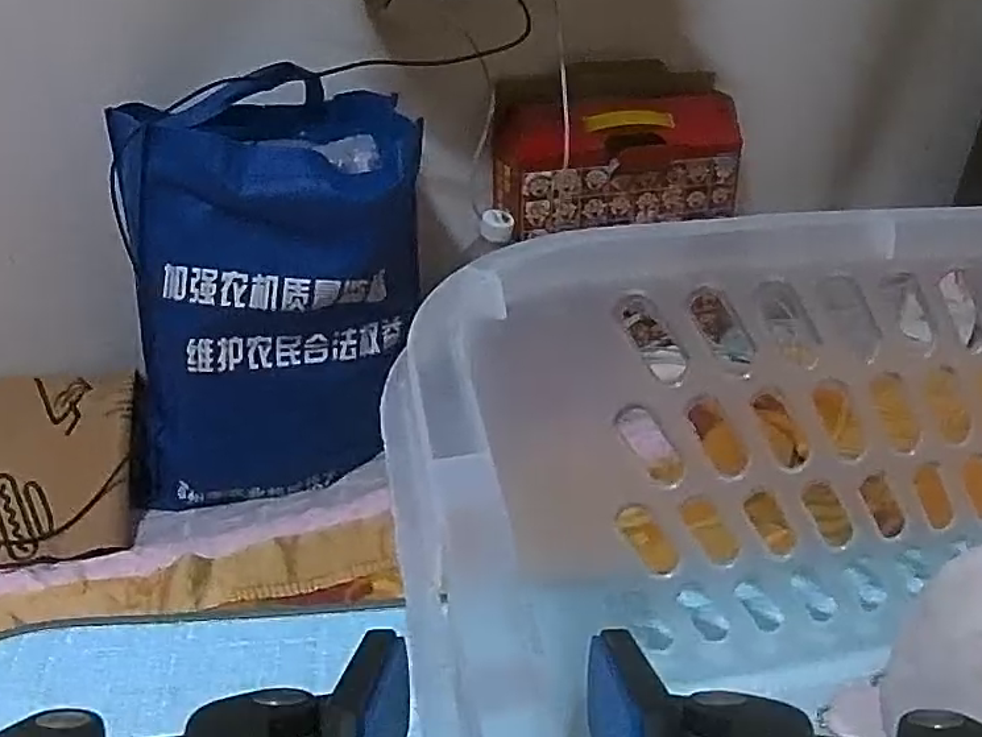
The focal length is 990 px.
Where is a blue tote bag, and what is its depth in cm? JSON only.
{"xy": [268, 223], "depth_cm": 76.3}
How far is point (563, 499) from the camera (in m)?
0.216
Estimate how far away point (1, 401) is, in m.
0.861
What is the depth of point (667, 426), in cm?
21.8
